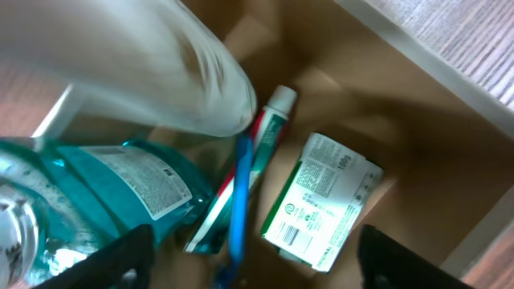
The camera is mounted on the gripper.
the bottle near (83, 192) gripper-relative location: 6.9cm to the left, 1.0cm up and 1.4cm forward
